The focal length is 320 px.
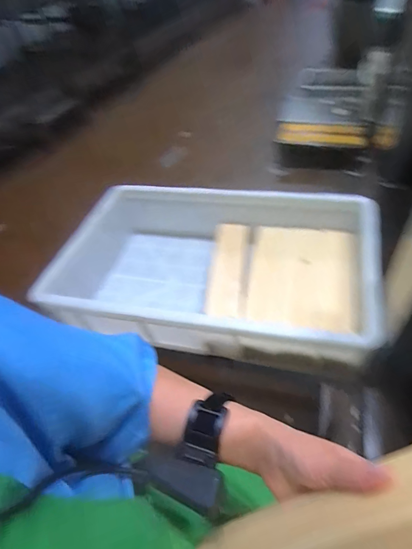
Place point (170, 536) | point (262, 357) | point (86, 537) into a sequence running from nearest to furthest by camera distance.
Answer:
point (86, 537) → point (170, 536) → point (262, 357)

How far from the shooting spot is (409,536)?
153mm

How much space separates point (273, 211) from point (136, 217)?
38.5 centimetres

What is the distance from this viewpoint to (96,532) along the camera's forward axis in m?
0.213

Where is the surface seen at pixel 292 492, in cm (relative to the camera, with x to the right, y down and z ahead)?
(7.1, 17.8, 24.9)

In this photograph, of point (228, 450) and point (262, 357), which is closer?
point (228, 450)

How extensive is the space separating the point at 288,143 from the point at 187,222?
166.5cm

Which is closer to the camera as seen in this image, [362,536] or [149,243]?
[362,536]

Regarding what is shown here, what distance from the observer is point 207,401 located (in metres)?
0.308

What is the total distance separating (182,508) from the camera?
35.1 cm

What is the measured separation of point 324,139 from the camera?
2147 millimetres

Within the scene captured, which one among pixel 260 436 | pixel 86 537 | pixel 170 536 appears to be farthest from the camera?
pixel 170 536

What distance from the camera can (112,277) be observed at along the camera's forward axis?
89.5cm

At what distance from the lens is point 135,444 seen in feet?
1.023

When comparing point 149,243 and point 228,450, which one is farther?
point 149,243

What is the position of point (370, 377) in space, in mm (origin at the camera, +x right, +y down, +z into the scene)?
(289, 180, 534)

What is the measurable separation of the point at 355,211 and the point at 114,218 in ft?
2.075

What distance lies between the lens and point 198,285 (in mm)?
837

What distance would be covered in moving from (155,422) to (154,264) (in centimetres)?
63.0

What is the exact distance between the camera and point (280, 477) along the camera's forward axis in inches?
10.09

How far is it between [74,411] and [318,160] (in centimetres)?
233.2

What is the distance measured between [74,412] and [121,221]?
0.773 metres

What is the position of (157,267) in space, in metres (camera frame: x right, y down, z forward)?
(-0.131, -0.018, 0.904)
